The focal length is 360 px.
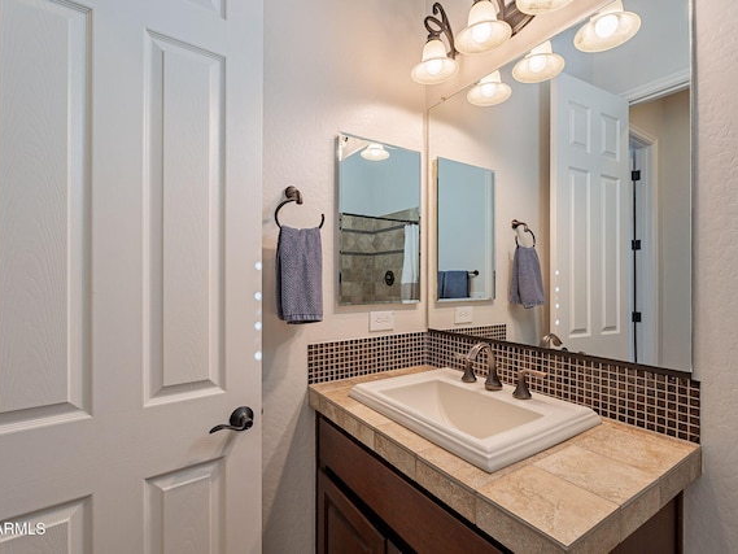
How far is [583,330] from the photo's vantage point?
1.15 meters

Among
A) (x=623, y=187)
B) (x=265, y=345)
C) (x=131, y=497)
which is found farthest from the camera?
(x=265, y=345)

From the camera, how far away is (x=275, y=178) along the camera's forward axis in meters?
1.31

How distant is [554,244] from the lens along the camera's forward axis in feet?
4.04

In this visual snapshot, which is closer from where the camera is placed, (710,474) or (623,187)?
(710,474)

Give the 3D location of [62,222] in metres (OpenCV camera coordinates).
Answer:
(-0.69, -0.12, 0.81)

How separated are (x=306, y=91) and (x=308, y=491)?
1546mm

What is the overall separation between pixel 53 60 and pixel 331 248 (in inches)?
36.2

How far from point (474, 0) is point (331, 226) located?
1058 millimetres

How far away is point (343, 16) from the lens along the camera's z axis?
1472 millimetres

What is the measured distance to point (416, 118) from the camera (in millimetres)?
1678

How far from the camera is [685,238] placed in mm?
913

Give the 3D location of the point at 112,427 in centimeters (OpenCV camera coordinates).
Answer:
(-62, 36, 86)

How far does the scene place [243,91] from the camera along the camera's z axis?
1063 mm

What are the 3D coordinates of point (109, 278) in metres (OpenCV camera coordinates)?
(-0.62, 0.00, 0.86)

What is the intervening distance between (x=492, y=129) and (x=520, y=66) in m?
0.23

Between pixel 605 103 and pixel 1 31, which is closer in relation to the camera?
pixel 1 31

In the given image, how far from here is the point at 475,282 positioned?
1.56 meters

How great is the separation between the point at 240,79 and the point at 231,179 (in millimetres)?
300

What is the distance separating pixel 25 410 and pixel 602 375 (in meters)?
1.46

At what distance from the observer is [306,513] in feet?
4.60

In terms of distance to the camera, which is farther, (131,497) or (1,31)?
(131,497)

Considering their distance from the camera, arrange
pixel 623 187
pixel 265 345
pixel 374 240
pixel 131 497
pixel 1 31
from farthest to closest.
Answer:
pixel 374 240
pixel 265 345
pixel 623 187
pixel 131 497
pixel 1 31
